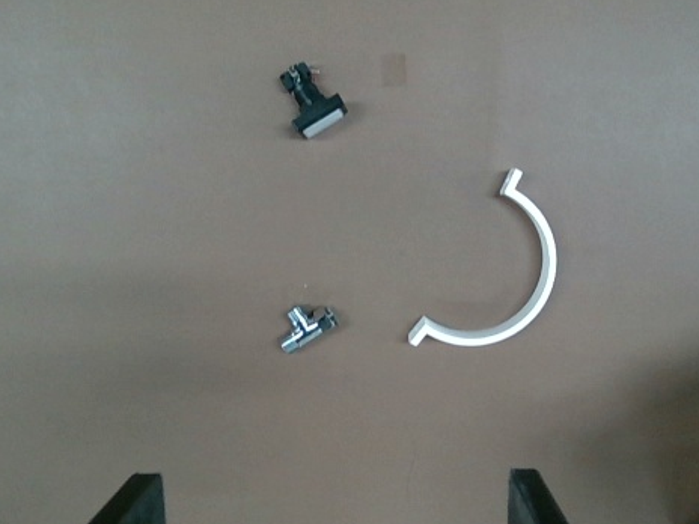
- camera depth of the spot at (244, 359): 23.3in
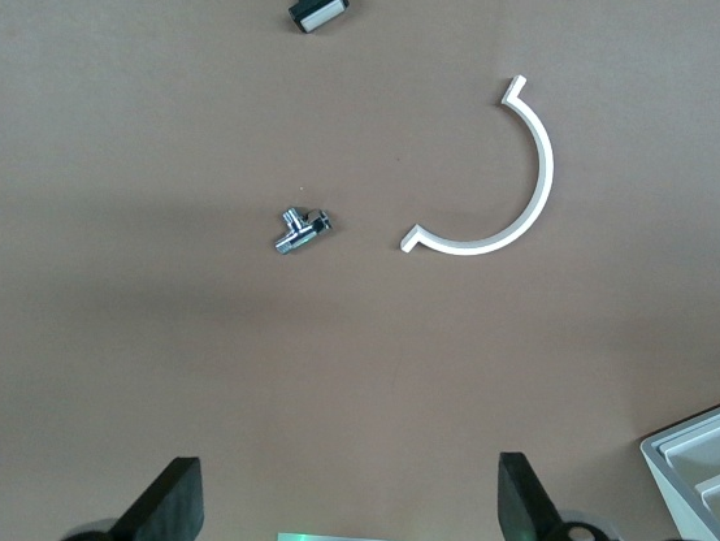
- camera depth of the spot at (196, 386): 22.5in
